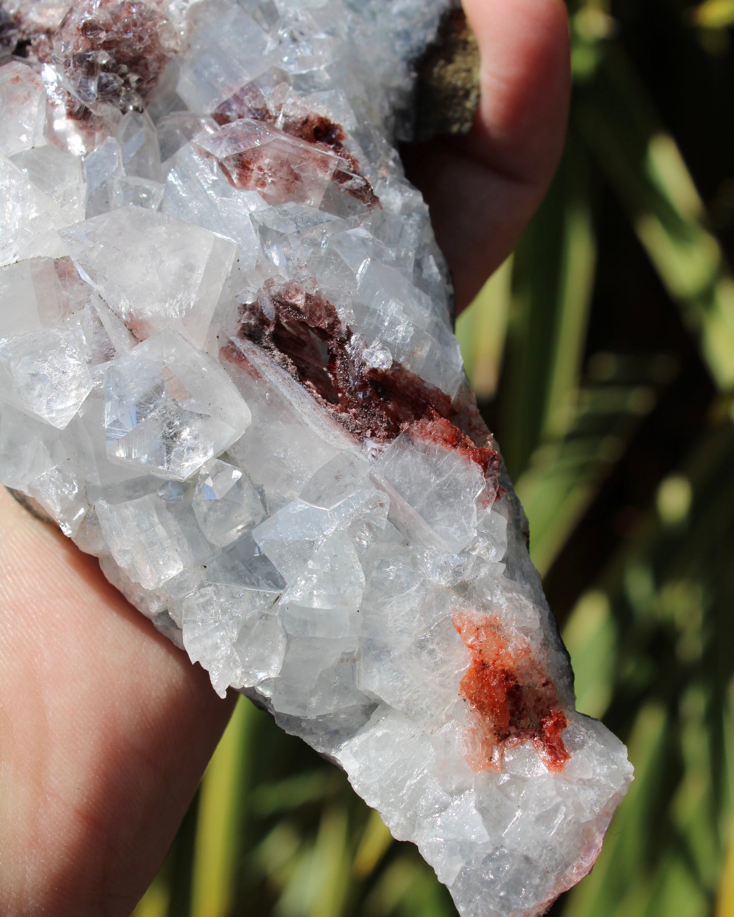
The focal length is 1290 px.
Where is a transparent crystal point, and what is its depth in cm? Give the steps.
Location: (169, 408)
Opposite edges: (108, 371), (231, 443)
Span in the image = √((231 − 108)² + (443 − 371)²) = 143 px
True span ≈ 2.4 cm
Distance = focal length × true span ÷ span in the image = 1290 × 2.4 ÷ 143 = 21.7 cm
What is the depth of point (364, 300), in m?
0.232
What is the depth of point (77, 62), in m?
0.248
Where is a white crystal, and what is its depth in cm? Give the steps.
Location: (152, 269)
Opposite edges: (64, 232), (217, 298)
Span in the image = √((217 − 64)² + (298 − 232)²) = 167 px
True span ≈ 2.9 cm
Distance = focal length × true span ÷ span in the image = 1290 × 2.9 ÷ 167 = 22.4 cm
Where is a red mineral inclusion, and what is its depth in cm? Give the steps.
Location: (349, 377)
Opposite edges: (250, 305), (497, 470)
Span in the image = √((497 − 250)² + (470 − 305)²) = 297 px
True span ≈ 5.4 cm
Distance = focal length × true span ÷ span in the image = 1290 × 5.4 ÷ 297 = 23.5 cm
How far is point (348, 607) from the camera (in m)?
0.219
